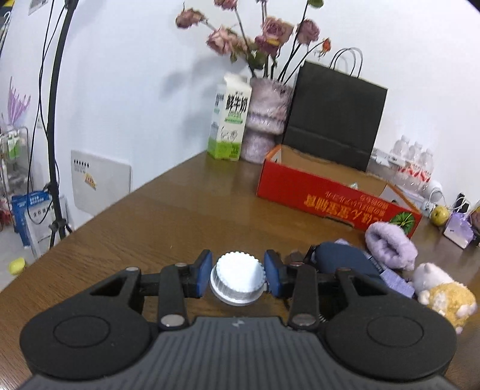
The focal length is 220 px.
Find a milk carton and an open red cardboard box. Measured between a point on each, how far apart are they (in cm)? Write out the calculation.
Milk carton: pixel (229, 120), depth: about 54.9 cm
Open red cardboard box: pixel (315, 192), depth: about 36.3 cm
Gap across the image: about 24.4 cm
Depth gap = 54.9 - 36.3 = 18.6 cm
Straight-line distance = sqrt(gap across the image^2 + depth gap^2) = sqrt(24.4^2 + 18.6^2) = 30.7 cm
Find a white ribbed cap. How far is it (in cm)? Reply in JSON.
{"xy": [236, 280], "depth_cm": 13.5}
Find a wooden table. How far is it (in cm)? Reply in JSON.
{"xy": [150, 227], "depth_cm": 25.4}
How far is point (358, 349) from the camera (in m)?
0.04
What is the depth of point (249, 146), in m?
0.61
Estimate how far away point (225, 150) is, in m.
0.58
